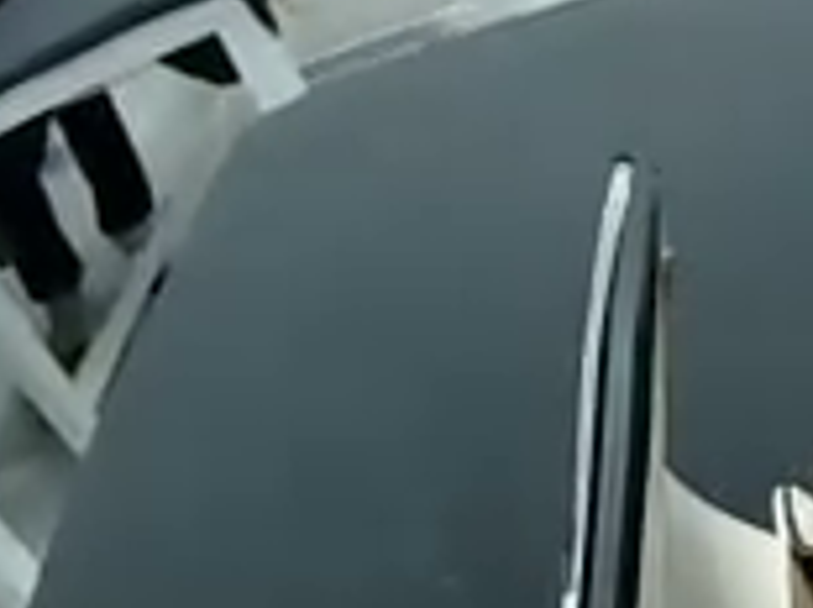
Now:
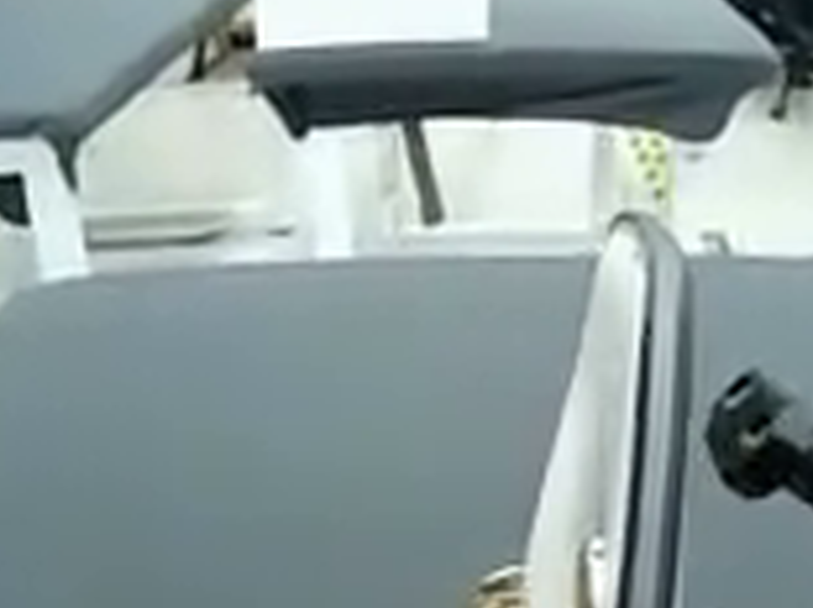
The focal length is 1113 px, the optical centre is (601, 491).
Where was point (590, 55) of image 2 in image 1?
out of view
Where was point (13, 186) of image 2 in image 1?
[211, 48]
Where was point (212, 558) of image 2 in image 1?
[517, 326]
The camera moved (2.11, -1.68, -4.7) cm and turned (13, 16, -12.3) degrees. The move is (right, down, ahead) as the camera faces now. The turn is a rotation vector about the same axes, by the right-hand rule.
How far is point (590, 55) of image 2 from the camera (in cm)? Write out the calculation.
Match in image 1: out of view, so can't triangulate
Estimated depth ~ 141.3 cm
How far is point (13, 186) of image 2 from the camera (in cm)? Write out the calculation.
Match in image 1: (211, 48)
Lens distortion: too large to triangulate
Estimated depth ~ 129.7 cm
